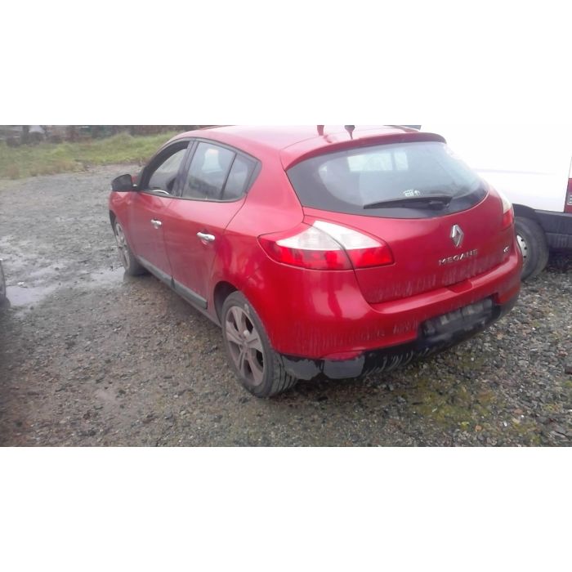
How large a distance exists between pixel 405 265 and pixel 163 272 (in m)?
1.68

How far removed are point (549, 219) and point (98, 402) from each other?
2.72 meters

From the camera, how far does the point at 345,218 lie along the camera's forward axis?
5.74 ft

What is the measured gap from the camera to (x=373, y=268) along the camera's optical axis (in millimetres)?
1715

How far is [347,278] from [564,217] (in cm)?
192

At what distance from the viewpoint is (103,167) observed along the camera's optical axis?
287cm

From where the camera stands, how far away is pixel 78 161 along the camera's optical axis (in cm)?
259

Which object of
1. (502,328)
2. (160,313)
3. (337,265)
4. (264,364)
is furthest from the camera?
(160,313)

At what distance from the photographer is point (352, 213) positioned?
1761 mm

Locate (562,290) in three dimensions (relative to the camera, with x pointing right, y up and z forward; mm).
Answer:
(1638, -27, 2881)

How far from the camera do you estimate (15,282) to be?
266cm

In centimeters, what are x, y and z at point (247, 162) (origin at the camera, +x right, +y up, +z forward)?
(-17, 55, 218)

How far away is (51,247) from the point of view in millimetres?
2785

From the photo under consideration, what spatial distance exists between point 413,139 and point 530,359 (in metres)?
1.14

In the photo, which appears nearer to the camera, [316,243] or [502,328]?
[316,243]

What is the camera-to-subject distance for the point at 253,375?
214 centimetres

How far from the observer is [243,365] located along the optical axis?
220 cm

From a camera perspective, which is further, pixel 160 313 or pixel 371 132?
pixel 160 313

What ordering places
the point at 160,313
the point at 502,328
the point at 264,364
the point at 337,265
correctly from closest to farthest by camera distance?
the point at 337,265, the point at 264,364, the point at 502,328, the point at 160,313

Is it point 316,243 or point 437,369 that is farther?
point 437,369

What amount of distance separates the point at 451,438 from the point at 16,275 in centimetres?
230

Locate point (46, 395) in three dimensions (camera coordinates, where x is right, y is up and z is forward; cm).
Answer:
(-109, -50, 221)

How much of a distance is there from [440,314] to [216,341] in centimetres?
121
